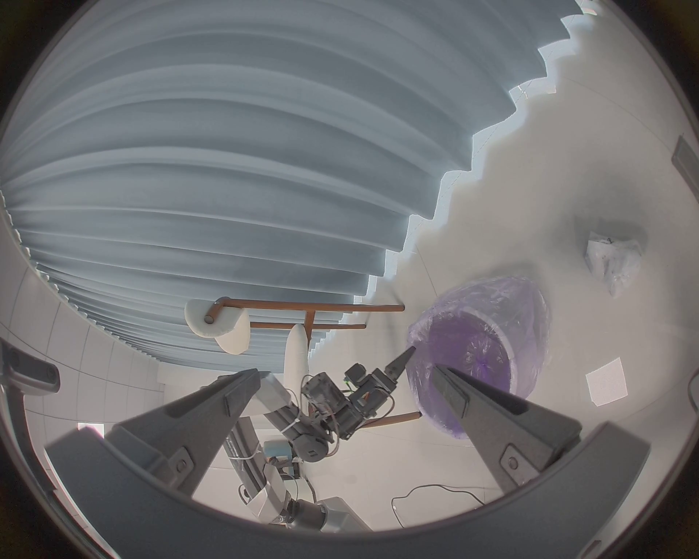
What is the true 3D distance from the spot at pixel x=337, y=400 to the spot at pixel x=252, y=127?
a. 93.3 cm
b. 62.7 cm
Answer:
b. 62.7 cm
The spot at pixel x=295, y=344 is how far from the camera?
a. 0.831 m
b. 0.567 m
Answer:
b. 0.567 m
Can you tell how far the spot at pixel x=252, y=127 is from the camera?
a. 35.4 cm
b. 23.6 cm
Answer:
a. 35.4 cm
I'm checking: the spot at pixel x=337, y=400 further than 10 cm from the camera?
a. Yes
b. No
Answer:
a. Yes
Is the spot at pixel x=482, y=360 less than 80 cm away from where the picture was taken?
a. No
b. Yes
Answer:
b. Yes
